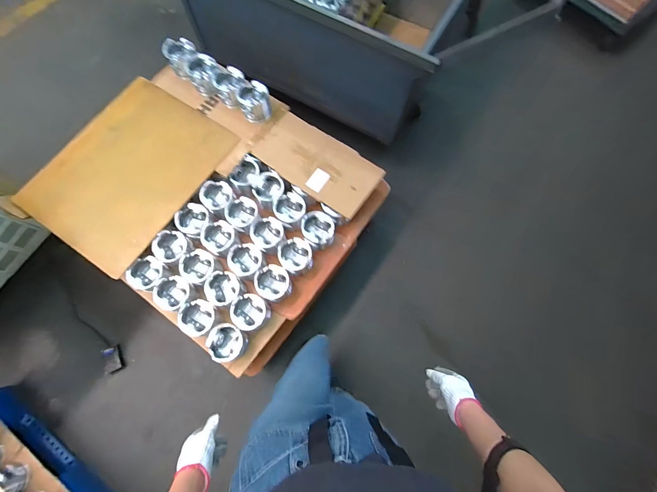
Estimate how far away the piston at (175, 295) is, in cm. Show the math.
Edge pixels: (186, 280), (158, 307)
Real size ≈ 12.9 cm
Size in pixels = sqrt((186 - 158)^2 + (307 - 280)^2) = 39 px
Focal length ≈ 310 px
Distance = focal length * real size / size in pixels = 310 * 12.9 / 39 = 102.5 cm
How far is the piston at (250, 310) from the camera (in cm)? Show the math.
Edge pixels: (235, 325), (263, 299)
Real size ≈ 12.9 cm
Size in pixels = sqrt((263 - 235)^2 + (325 - 299)^2) = 38 px
Distance = focal length * real size / size in pixels = 310 * 12.9 / 38 = 105.2 cm
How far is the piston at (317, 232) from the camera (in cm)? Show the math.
Edge pixels: (318, 210), (318, 248)
Real size ≈ 14.0 cm
Size in pixels = 248 - 210 = 38 px
Distance = focal length * real size / size in pixels = 310 * 14.0 / 38 = 114.2 cm
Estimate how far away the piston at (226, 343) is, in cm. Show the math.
Edge pixels: (205, 342), (248, 342)
Real size ≈ 14.0 cm
Size in pixels = 248 - 205 = 43 px
Distance = focal length * real size / size in pixels = 310 * 14.0 / 43 = 100.9 cm
